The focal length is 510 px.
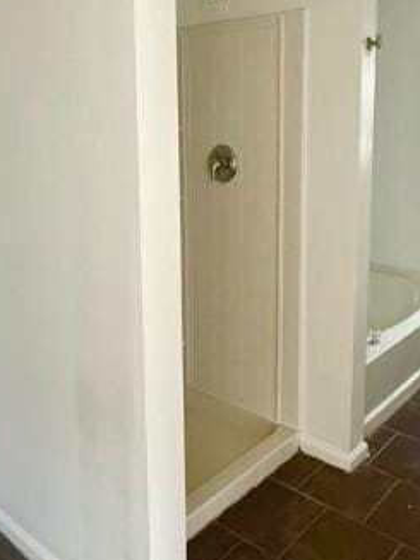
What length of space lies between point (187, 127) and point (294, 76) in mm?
709

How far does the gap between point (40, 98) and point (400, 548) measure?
71.4 inches

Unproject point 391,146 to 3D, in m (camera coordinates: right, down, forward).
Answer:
(1.28, -0.95, 3.33)

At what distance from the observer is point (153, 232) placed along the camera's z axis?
126 cm

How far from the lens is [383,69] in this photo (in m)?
3.26

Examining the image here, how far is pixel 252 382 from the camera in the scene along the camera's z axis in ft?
8.32

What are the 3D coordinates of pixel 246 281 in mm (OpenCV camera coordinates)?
(189, -14, 2453)

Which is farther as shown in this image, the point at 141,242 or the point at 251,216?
the point at 251,216

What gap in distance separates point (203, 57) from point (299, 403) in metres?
1.65

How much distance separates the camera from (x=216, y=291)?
2638 millimetres

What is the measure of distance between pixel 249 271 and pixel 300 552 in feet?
3.66

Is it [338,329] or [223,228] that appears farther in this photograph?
[223,228]

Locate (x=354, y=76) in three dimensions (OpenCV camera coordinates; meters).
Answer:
(0.54, -0.78, 1.79)

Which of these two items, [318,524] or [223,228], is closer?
[318,524]

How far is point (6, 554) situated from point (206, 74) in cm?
198

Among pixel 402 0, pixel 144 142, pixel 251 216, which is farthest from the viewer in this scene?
pixel 402 0

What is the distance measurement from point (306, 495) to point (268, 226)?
108cm

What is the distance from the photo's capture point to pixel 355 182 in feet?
6.22

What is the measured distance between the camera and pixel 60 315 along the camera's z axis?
1.59m

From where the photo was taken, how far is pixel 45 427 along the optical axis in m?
1.78

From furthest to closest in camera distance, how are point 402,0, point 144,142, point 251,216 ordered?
point 402,0, point 251,216, point 144,142

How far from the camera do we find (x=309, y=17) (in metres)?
1.87

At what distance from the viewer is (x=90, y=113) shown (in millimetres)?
1291
